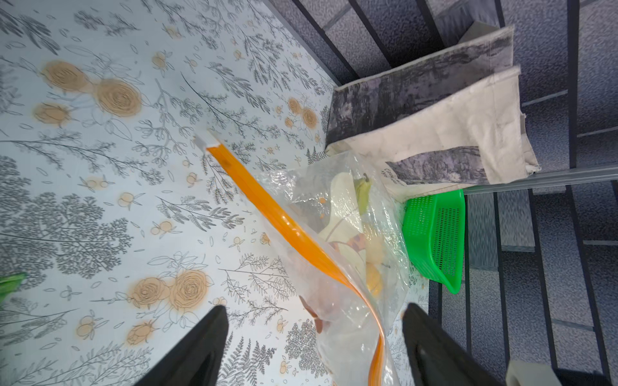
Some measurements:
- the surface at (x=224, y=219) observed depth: 307 mm
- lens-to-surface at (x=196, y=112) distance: 297 mm
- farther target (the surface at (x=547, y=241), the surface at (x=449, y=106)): the surface at (x=547, y=241)
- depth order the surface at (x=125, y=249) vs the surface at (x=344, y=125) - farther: the surface at (x=344, y=125)
